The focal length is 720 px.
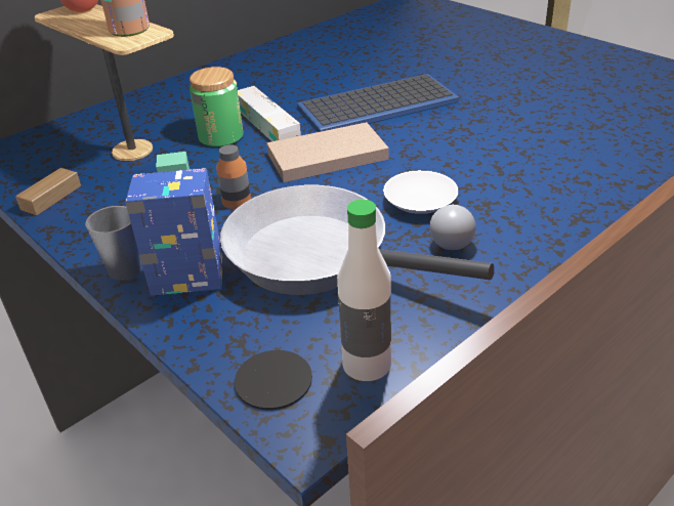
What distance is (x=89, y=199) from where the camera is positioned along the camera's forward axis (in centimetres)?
122.8

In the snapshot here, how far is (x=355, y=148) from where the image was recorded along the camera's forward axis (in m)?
1.274

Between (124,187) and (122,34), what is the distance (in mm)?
259

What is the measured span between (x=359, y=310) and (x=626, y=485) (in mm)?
825

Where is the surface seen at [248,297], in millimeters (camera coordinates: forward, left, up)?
(1001, 123, -62)

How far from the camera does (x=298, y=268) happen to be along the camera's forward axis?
1040mm

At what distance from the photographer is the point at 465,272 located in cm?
92.6

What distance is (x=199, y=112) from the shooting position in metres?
1.311

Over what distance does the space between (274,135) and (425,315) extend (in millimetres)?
543

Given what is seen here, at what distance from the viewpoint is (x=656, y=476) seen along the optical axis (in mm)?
1514

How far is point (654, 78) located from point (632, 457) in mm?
775

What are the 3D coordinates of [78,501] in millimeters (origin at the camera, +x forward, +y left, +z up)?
(1682, 602, -578)

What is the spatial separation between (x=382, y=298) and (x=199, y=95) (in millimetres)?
663

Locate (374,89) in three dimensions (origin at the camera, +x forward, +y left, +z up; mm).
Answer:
(1483, -77, 337)

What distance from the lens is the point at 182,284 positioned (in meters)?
1.006

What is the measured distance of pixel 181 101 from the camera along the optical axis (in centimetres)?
152.0

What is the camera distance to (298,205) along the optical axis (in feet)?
3.756

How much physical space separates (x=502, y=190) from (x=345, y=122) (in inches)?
13.84
